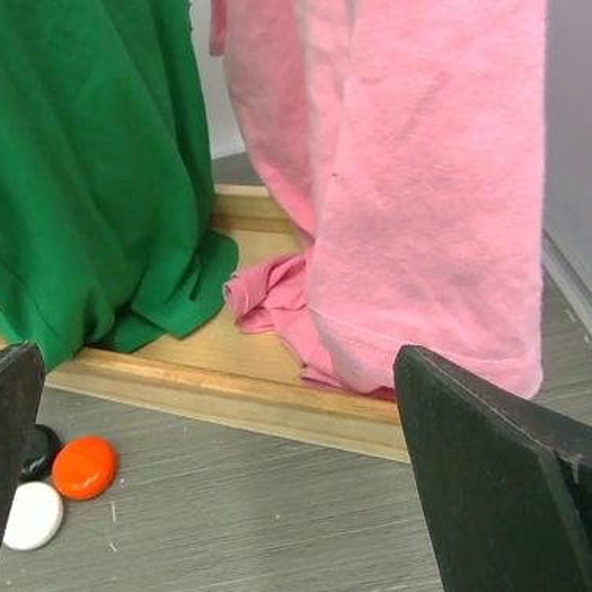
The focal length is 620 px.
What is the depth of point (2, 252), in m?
0.39
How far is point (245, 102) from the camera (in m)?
0.50
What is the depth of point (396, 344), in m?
0.20
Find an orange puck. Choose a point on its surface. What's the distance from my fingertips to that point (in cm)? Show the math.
Where the fingertips would meet: pixel (214, 357), depth: about 14.9 cm
Orange puck: pixel (84, 468), depth: about 46.3 cm
Forward = object depth - fingertip depth = 46.3 - 14.9 = 31.4 cm
Right of the fingertips: about -10.3 cm
Down from the fingertips: about 12.1 cm
Total distance = sqrt(forward^2 + right^2 + down^2) = sqrt(31.4^2 + (-10.3)^2 + 12.1^2) = 35.2 cm
